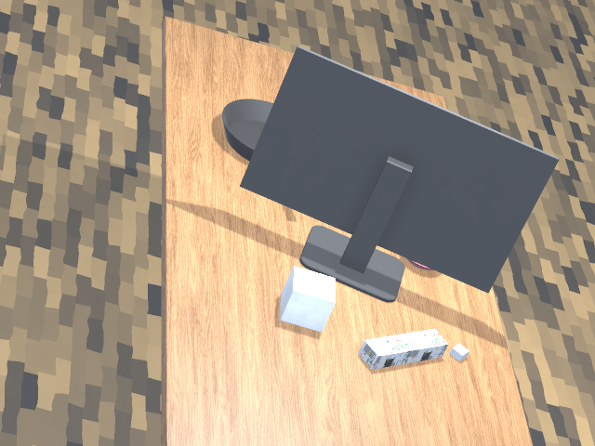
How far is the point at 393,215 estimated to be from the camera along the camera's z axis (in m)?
3.633

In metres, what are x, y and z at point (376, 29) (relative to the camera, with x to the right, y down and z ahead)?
(0.290, -0.715, 6.435)

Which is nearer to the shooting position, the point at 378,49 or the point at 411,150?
the point at 411,150

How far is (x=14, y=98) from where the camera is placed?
5183mm

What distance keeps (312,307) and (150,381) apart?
101.6 cm

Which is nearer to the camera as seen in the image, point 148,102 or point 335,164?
point 335,164

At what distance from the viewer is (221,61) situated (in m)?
4.237

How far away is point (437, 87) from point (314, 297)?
9.522ft

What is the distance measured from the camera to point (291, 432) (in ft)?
10.485

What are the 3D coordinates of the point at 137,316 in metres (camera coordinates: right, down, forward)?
(-0.418, 0.244, 4.545)

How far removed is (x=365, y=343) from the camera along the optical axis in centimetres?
344.5

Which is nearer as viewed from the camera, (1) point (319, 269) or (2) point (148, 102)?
(1) point (319, 269)

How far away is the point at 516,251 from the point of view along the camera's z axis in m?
5.500

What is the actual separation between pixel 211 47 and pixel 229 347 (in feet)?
3.800

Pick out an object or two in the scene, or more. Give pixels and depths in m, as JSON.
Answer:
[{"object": "box", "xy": [403, 348], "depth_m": 3.469}]

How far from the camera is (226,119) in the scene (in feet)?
13.032

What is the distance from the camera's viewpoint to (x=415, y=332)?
353.1cm

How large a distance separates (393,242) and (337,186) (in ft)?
0.569
